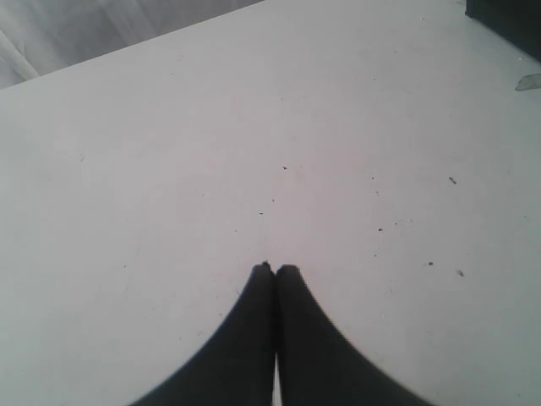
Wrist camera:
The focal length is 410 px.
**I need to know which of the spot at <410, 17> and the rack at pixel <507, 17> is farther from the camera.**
The spot at <410, 17>.

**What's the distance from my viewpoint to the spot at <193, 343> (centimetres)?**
27.6 cm.

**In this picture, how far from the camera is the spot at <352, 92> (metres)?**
0.441 m.

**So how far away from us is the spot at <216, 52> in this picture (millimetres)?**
585 mm.

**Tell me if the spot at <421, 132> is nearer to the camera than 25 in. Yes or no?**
Yes.

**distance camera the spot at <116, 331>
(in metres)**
0.302 m.

